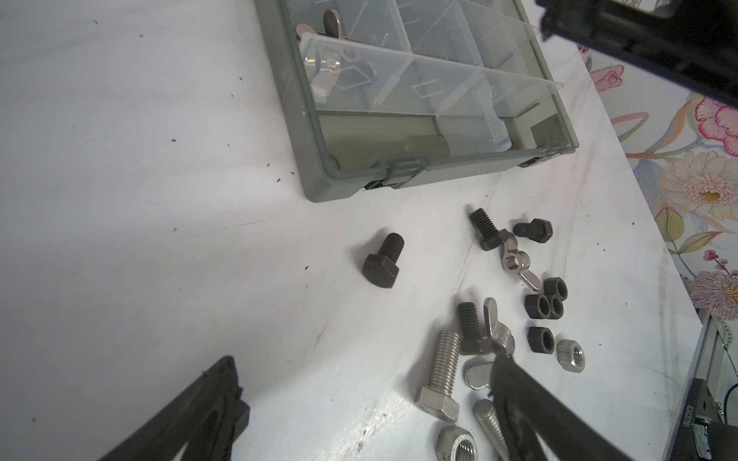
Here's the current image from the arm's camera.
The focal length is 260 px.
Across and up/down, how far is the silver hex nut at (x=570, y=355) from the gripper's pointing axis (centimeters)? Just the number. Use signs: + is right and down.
[19, 13]

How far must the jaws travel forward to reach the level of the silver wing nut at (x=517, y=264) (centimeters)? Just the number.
14

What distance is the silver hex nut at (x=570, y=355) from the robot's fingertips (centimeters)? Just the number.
25

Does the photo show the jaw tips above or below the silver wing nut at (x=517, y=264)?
below

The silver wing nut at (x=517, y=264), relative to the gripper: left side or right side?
right

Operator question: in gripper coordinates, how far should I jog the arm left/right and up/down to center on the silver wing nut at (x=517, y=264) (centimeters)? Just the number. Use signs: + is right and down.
[14, 5]

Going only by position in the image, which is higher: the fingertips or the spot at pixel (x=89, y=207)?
the spot at pixel (x=89, y=207)

